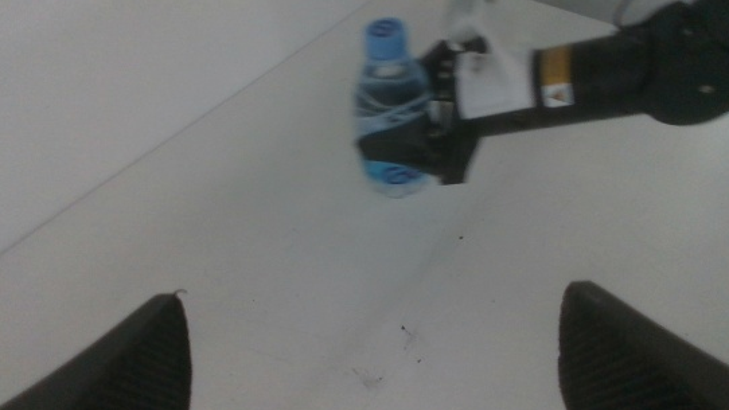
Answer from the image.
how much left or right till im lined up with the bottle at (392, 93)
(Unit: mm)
22 to the right
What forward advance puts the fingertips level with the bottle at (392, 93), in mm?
326
